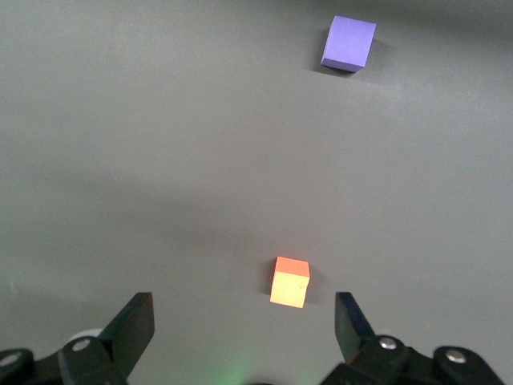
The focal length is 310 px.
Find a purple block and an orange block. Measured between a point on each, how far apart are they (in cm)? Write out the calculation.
Purple block: at (349, 36), depth ≈ 44.9 cm
Orange block: at (291, 280), depth ≈ 54.0 cm
Gap across the image ≈ 38.8 cm
Depth gap = 54.0 − 44.9 = 9.1 cm
Straight-line distance = √(gap across the image² + depth gap²) = √(38.8² + 9.1²) = 39.9 cm
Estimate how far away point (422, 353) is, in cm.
61.2
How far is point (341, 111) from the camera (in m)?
0.528
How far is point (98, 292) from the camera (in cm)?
65.8
